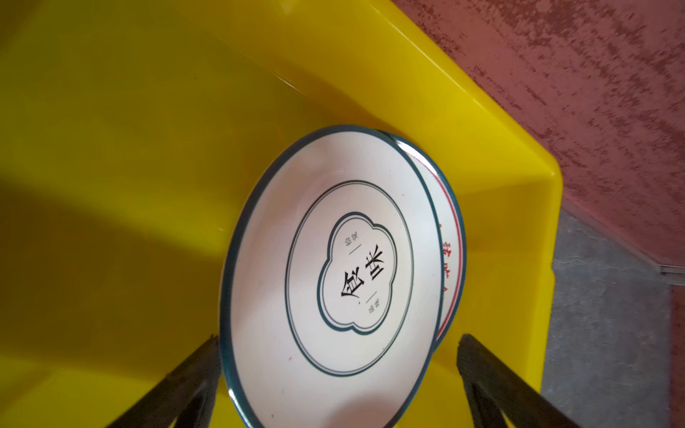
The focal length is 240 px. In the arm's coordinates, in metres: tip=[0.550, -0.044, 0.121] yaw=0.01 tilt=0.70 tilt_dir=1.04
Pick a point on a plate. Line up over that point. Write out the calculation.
Plate: at (331, 305)
Going straight down, the gripper lands at: (307, 321)
Offset right in the image ≈ 0.018 m
Offset up in the image ≈ 0.005 m
Image right, in the arm's axes = (cos(yaw), sin(yaw)) = (cos(0.01), sin(0.01)) = (1.000, 0.010)
Image up, in the arm's axes = (-sin(yaw), cos(yaw)) = (-0.010, 1.000)
Move = offset right · image right + offset up · image up = 0.018 · (1.000, 0.010) + 0.005 · (-0.010, 1.000) = (0.018, 0.005) m
Target = tip + move = (0.550, -0.044) + (0.018, 0.005) = (0.568, -0.039) m
Distance to move = √(0.018² + 0.005²) = 0.019 m
Lined up before moving (within 0.02 m)? 0.019 < 0.02, so yes
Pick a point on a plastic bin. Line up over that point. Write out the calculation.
Plastic bin: at (155, 97)
Going straight down, the gripper lands at: (307, 321)
Offset right in the image ≈ -0.089 m
Offset up in the image ≈ 0.131 m
Image right, in the arm's axes = (cos(yaw), sin(yaw)) = (cos(0.01), sin(0.01)) = (1.000, 0.010)
Image up, in the arm's axes = (-sin(yaw), cos(yaw)) = (-0.010, 1.000)
Move = offset right · image right + offset up · image up = -0.089 · (1.000, 0.010) + 0.131 · (-0.010, 1.000) = (-0.090, 0.130) m
Target = tip + move = (0.550, -0.044) + (-0.090, 0.130) = (0.460, 0.086) m
Distance to move = √((-0.090)² + 0.130²) = 0.158 m
Lined up before moving (within 0.02 m)? 0.158 ≥ 0.02, so no
